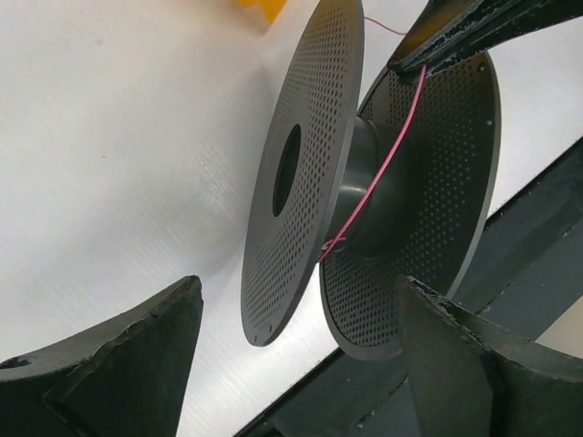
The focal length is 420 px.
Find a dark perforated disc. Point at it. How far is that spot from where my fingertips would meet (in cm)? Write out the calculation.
Where the fingertips would meet: pixel (301, 286), depth ≈ 14.9 cm
Dark perforated disc: pixel (453, 132), depth ≈ 19.1 cm
Ahead = object depth - fingertip depth = 19.1 - 14.9 = 4.2 cm
Right of the fingertips ≈ 6.9 cm
Down from the fingertips ≈ -6.5 cm
Total distance = √(ahead² + right² + down²) = √(4.2² + 6.9² + (-6.5)²) = 10.4 cm
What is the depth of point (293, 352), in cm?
35.4
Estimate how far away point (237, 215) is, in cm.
33.7
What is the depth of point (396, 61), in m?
0.169
